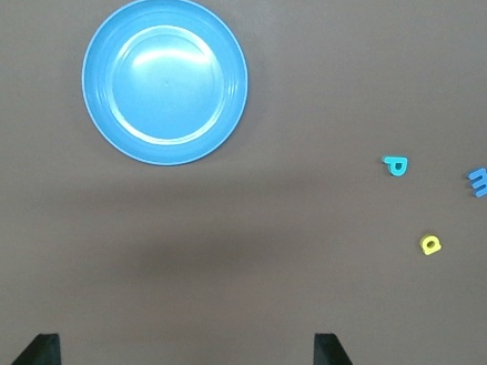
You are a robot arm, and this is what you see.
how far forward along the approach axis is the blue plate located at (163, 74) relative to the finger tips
around 15.0 inches

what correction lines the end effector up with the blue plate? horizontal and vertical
left by 2.1 inches; up by 6.3 inches

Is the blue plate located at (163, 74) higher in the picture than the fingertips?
yes

